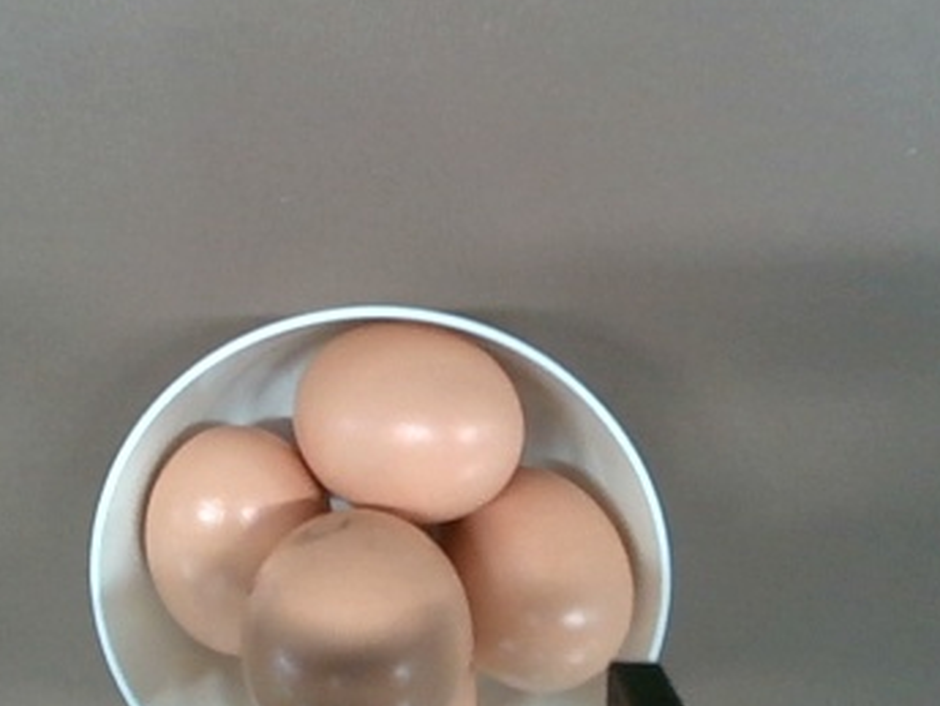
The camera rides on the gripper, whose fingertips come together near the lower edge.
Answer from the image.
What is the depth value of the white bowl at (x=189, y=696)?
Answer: 9.0 inches.
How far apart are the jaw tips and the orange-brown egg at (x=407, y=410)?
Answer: 2.2 inches.
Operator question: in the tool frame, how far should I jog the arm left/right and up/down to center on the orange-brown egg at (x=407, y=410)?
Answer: 0.7 inches to the right, 1.3 inches up.
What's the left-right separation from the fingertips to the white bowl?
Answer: 1.1 inches to the left.
